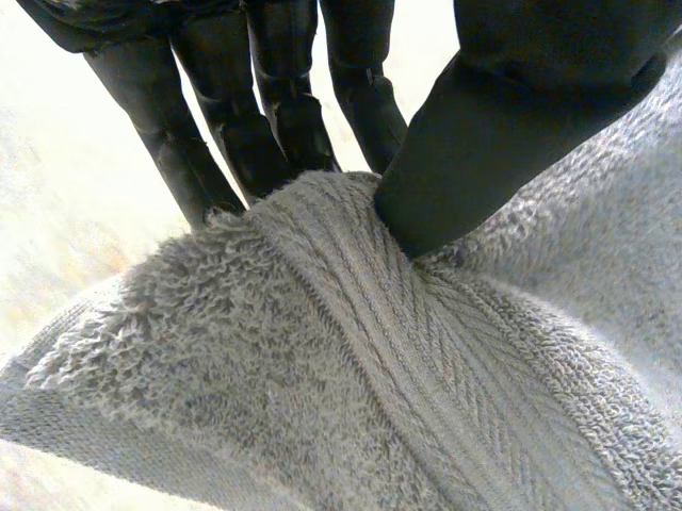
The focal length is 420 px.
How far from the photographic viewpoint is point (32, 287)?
0.559m

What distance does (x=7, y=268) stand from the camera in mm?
550
